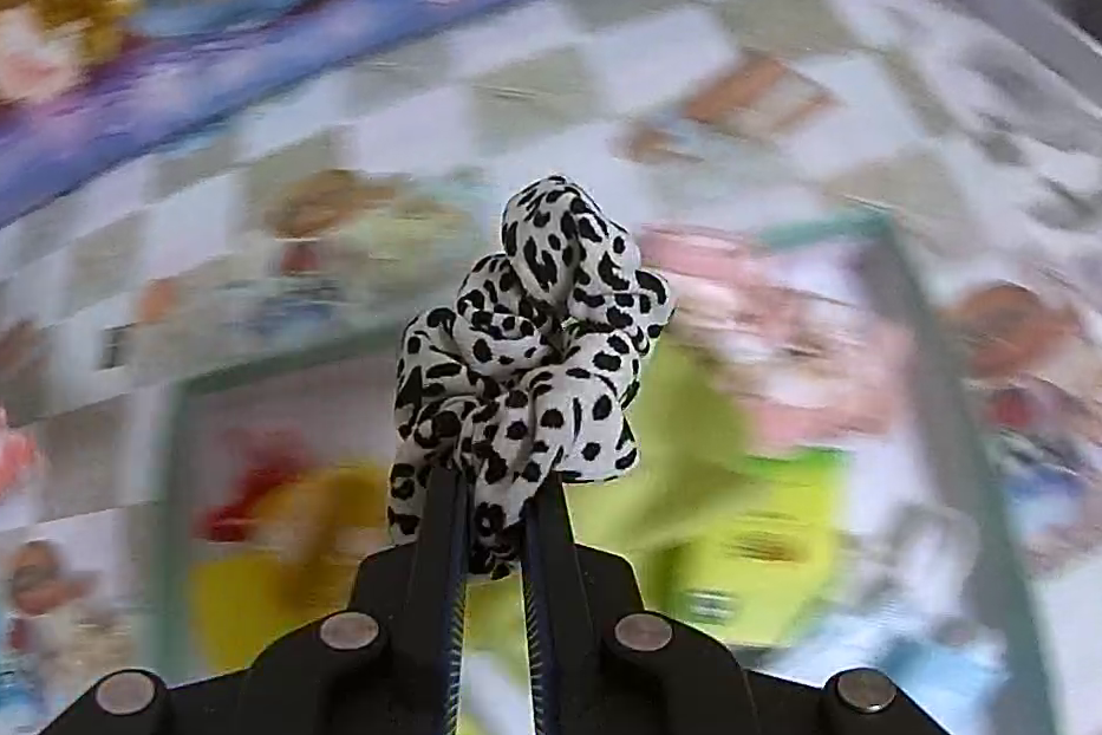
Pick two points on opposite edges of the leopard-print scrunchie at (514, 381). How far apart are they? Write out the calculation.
Physical size ≈ 5.0 cm
Edges: (426, 313), (622, 473)
Size in the image = √((622 − 426)² + (473 − 313)²) = 253 px
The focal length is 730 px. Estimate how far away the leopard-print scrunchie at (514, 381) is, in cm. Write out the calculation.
Depth = focal length × physical size / size in the image = 730 × 5.0 / 253 = 14.4 cm
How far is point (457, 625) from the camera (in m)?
0.09
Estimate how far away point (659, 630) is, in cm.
7.8
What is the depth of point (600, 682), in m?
0.07
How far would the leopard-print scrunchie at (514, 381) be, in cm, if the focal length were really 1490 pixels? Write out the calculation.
Depth = focal length × physical size / size in the image = 1490 × 5.0 / 253 = 29.4 cm
